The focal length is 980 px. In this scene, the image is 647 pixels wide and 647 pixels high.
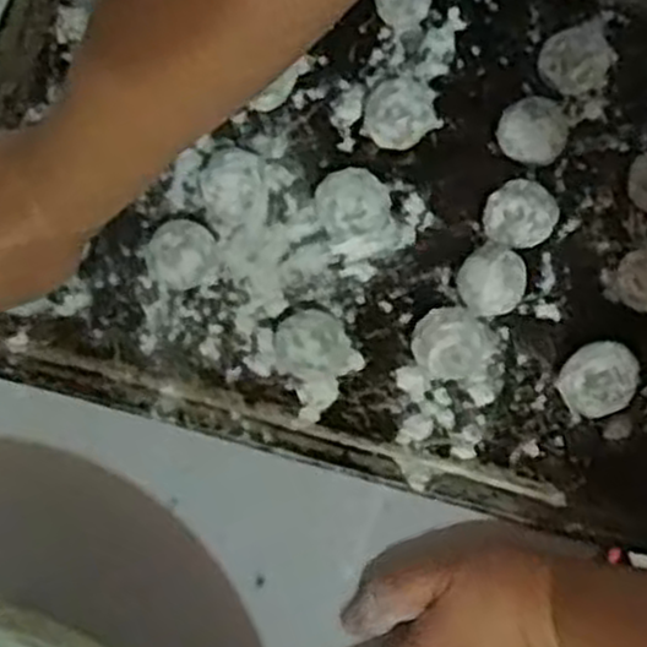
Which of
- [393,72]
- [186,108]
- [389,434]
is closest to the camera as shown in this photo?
[186,108]

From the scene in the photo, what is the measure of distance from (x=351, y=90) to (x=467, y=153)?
3.00 inches

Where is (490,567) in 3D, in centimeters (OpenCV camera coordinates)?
(8.0, 11.6, 46.5)

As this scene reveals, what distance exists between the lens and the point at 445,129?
564 mm

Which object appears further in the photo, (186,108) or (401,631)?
(401,631)

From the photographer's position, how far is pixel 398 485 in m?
0.502

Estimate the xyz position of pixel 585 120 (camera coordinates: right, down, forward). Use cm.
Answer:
(14.9, -11.5, 56.9)

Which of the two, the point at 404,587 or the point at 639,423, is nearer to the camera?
the point at 404,587

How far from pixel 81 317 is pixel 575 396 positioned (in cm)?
26.1

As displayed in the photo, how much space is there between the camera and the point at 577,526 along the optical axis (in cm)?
50.1

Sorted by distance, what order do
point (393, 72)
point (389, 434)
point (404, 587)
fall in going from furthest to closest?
point (393, 72)
point (389, 434)
point (404, 587)

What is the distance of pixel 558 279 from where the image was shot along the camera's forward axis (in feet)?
1.774

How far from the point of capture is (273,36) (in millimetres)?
368

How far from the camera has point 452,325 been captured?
1.647 ft

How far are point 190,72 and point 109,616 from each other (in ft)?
0.906

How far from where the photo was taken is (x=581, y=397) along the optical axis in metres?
0.507

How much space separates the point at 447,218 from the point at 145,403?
7.70 inches

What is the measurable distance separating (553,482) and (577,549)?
1.42 inches

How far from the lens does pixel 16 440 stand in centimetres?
50.8

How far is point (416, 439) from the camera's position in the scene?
0.512m

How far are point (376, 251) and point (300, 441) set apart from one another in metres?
0.115

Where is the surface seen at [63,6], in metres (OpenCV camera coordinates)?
(-0.147, -0.179, 0.558)

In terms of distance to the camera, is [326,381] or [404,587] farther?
[326,381]
